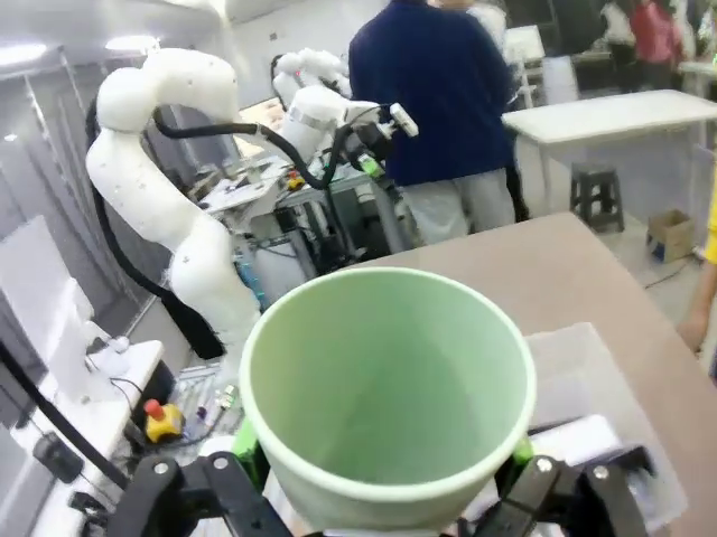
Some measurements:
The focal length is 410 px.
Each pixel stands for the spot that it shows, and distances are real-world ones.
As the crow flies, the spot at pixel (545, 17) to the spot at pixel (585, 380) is five hundred eighty-six centimetres.
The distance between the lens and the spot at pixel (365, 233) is two hundred thirty-six centimetres.
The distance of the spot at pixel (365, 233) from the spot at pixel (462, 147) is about one hundred twenty-nine centimetres.
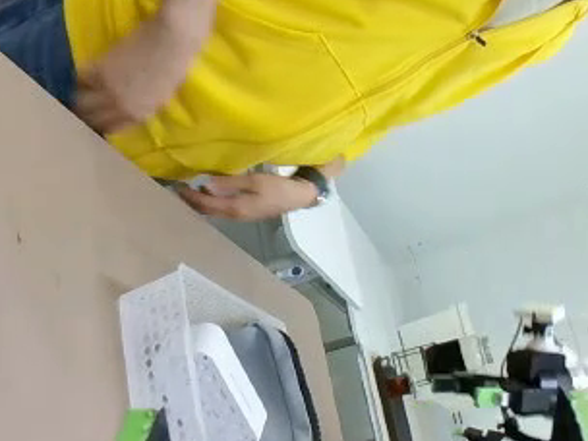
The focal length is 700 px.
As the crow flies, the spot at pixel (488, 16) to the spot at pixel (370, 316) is one hundred fifty-one centimetres.
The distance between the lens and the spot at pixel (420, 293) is three hundred forty-nine centimetres.
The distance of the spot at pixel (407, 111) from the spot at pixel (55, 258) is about fifty centimetres.
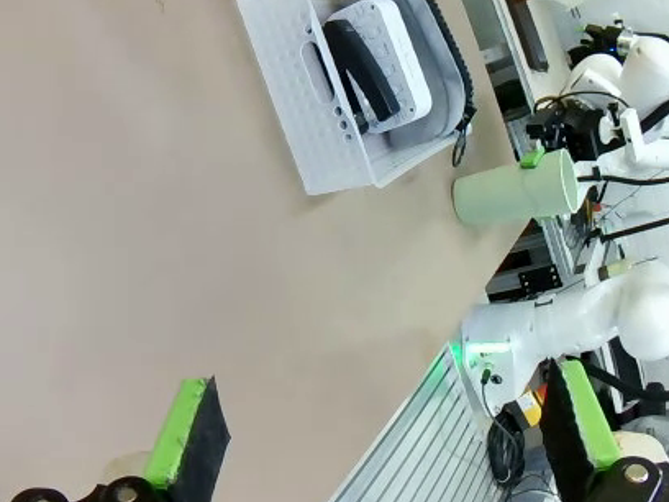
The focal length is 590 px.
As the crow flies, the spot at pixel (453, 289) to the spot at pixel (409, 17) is thirty-four centimetres.
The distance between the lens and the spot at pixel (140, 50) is thirty-nine centimetres.
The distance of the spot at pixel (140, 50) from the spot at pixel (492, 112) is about eighty-one centimetres.
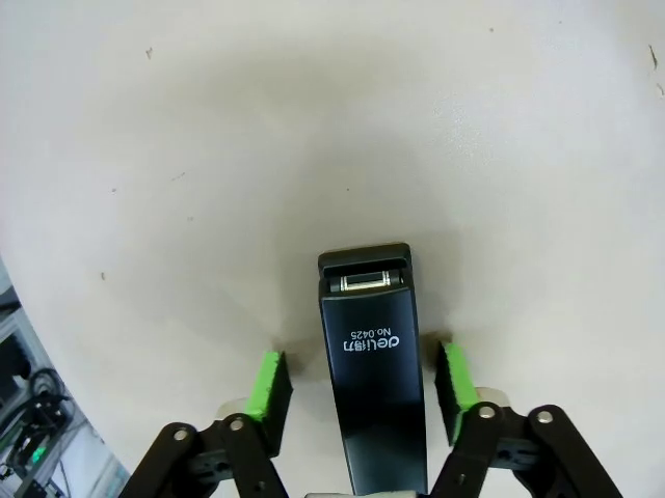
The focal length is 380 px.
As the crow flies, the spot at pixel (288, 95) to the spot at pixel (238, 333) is ten centimetres.
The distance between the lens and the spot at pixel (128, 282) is fifteen centimetres.
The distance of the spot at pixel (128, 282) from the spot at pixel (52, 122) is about eight centimetres.
